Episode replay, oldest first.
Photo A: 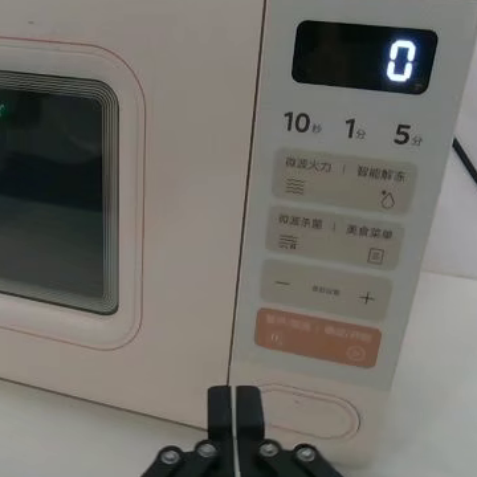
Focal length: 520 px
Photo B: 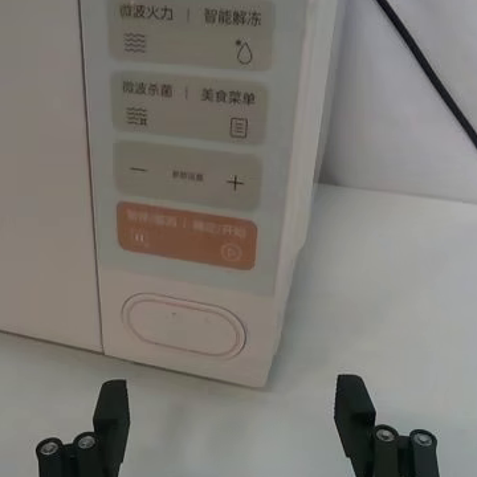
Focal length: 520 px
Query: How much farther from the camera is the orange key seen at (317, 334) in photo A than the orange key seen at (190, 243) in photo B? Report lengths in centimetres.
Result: 3.7 cm
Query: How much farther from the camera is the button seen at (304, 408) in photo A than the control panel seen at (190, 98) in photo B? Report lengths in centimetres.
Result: 8.1 cm
